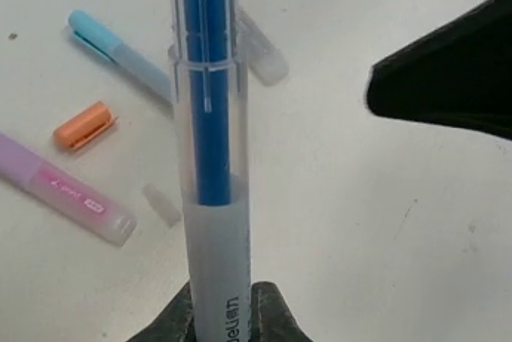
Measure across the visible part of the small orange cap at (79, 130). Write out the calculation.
Actual span ≈ 4.1 cm
Edge pixels: (59, 144), (109, 111)
Span in the image = √((109 - 59)² + (144 - 111)²) = 60 px
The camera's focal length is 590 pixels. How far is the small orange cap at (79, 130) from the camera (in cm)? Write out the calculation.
Depth = focal length × actual span / span in the image = 590 × 4.1 / 60 = 40.3 cm
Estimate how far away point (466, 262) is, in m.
0.432
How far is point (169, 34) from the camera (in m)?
0.462
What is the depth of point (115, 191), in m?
0.407
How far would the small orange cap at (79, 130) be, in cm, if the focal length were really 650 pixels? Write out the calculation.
Depth = focal length × actual span / span in the image = 650 × 4.1 / 60 = 44.4 cm
